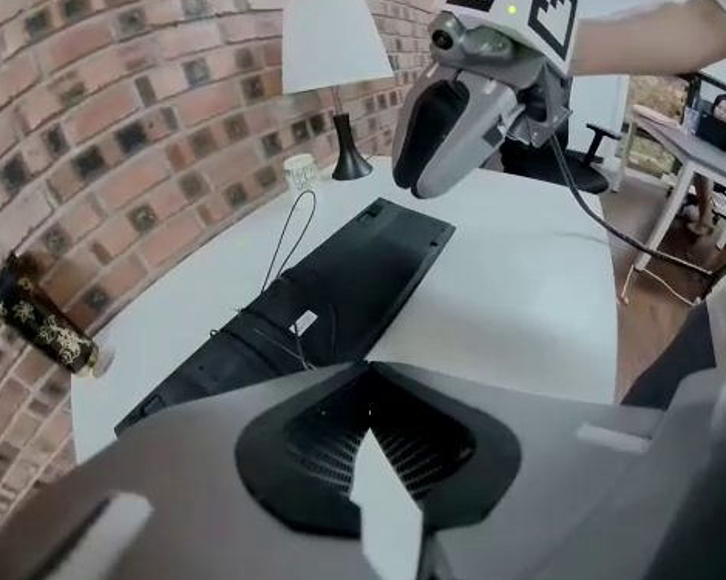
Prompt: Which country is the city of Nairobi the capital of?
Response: Nairobi is the capital of Kenya.

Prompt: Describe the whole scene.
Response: A white table stands beside a brick wall, with a long black keyboard-like object lying on it along with a lamp, a small cup and a dark bottle with a gold floral pattern. A grey gripper fills the bottom of the view, and a second one is held out over the table by a person's arm. In the background there is a black office chair and another desk on a wooden floor.

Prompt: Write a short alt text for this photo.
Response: Two grey grippers at a white table with a lamp and a long black object, next to a brick wall.

Prompt: Work out how far the keyboard @ (335, 292) is from the camera's viewpoint. Report lengths in cm.
Response: around 24.1 cm

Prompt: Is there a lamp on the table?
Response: Yes, there is.

Prompt: Depth estimate for the spot at (498, 108), please. Report lengths in cm.
Response: around 10.7 cm

